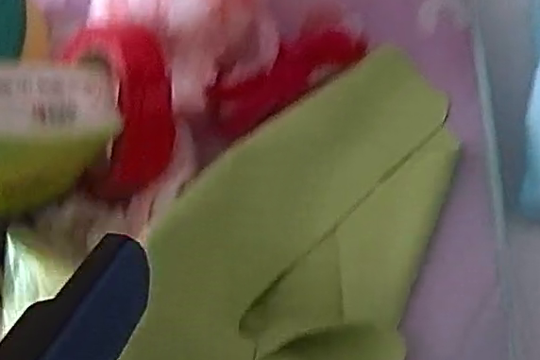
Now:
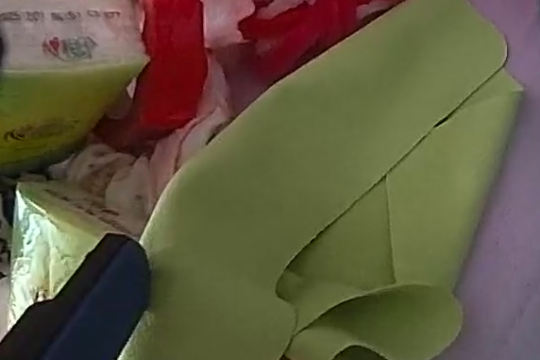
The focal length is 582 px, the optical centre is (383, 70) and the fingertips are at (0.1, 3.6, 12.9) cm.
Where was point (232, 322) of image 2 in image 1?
[200, 356]
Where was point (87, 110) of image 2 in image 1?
[70, 166]
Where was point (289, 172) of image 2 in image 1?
[250, 222]
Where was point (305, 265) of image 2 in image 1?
[265, 306]
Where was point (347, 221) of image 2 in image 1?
[302, 266]
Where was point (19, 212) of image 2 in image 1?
[10, 257]
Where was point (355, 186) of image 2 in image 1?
[309, 235]
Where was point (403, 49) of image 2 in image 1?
[352, 110]
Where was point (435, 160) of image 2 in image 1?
[381, 211]
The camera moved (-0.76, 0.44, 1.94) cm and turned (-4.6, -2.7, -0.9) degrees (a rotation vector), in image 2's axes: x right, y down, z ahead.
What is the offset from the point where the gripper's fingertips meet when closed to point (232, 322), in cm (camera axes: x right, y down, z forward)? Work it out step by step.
Same point in image 1: (200, 356)
Lens distortion: too large to triangulate
Depth ≈ 11.3 cm
Right of the camera ≈ -3.2 cm
Down from the camera ≈ 5.4 cm
From the fingertips = (right, down, depth) − fingertips = (-3.2, 5.4, 11.3) − (0.1, 3.6, 12.9) = (-3.3, 1.8, -1.6) cm
Between the fingers? maybe
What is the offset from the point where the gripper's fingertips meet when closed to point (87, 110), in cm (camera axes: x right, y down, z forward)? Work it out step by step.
Same point in image 1: (70, 166)
Lens distortion: too large to triangulate
Depth ≈ 13.1 cm
Right of the camera ≈ -7.4 cm
Down from the camera ≈ 1.0 cm
From the fingertips = (right, down, depth) − fingertips = (-7.4, 1.0, 13.1) − (0.1, 3.6, 12.9) = (-7.5, -2.6, 0.2) cm
Between the fingers? no
